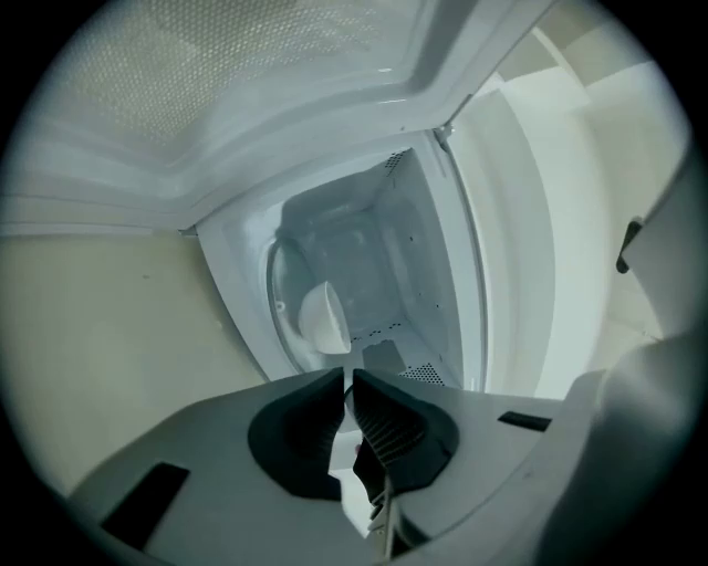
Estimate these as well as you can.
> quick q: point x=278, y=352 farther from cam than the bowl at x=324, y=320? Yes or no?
no
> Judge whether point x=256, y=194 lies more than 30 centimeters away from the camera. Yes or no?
no
